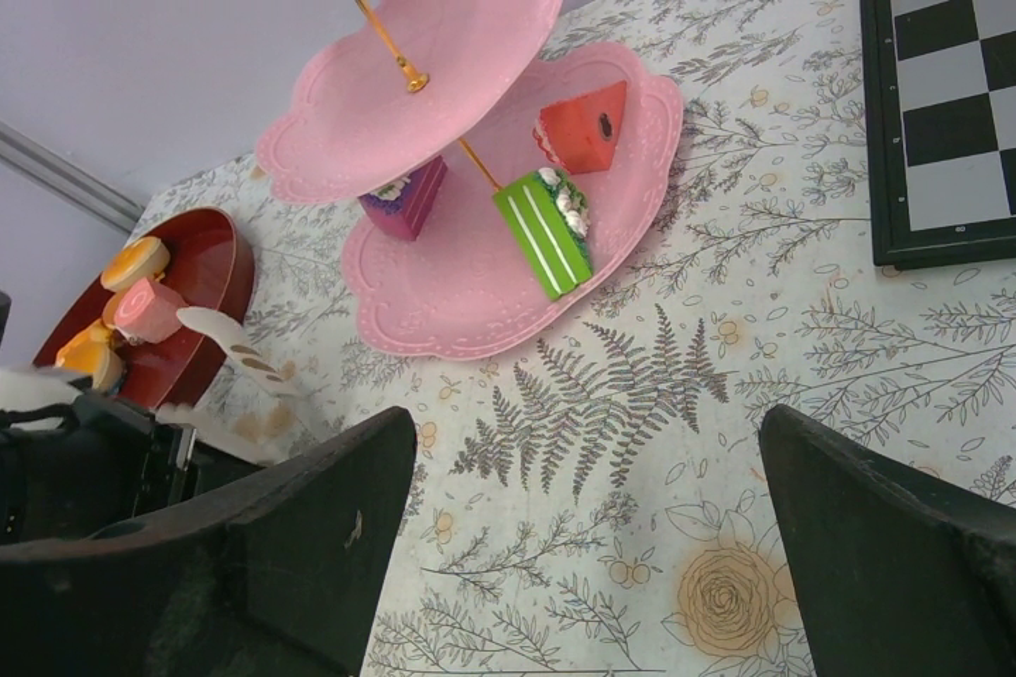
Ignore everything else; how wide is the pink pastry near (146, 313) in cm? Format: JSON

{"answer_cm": 5.9}

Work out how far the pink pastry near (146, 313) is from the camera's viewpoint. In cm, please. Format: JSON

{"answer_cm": 53.1}

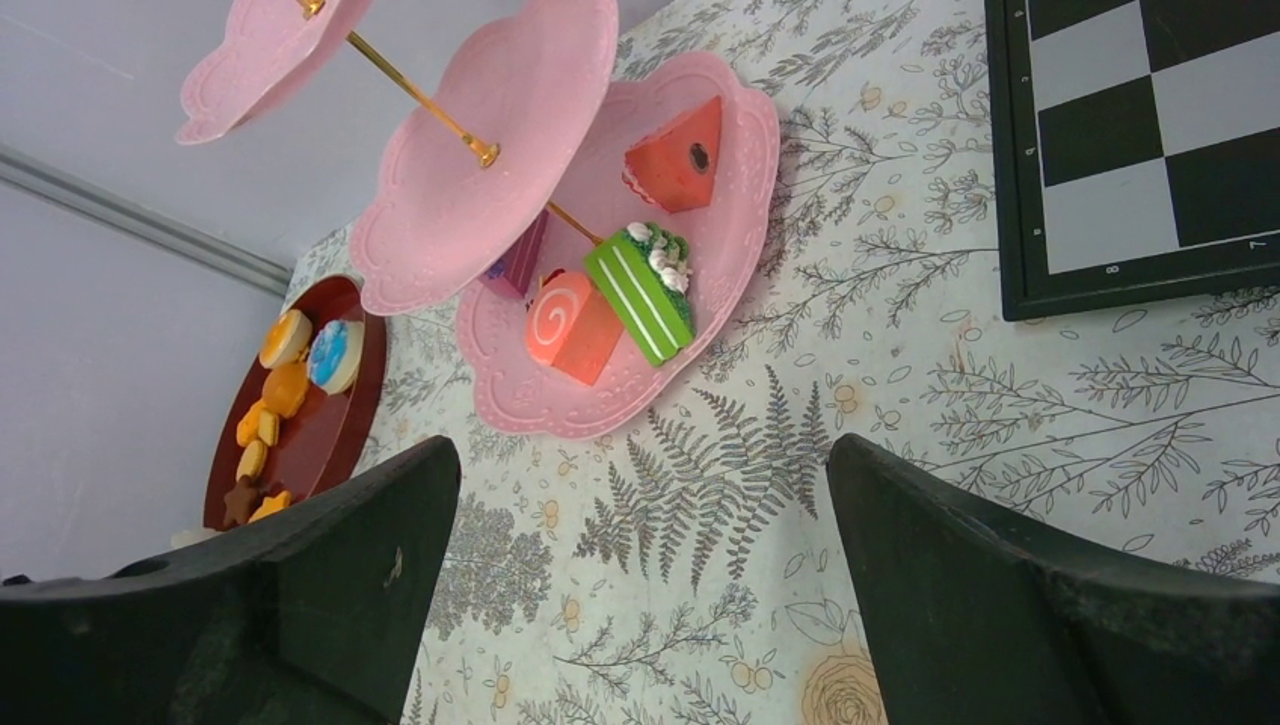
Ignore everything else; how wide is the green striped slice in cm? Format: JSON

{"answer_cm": 2.8}

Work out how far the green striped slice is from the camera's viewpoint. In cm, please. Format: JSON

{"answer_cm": 34.4}

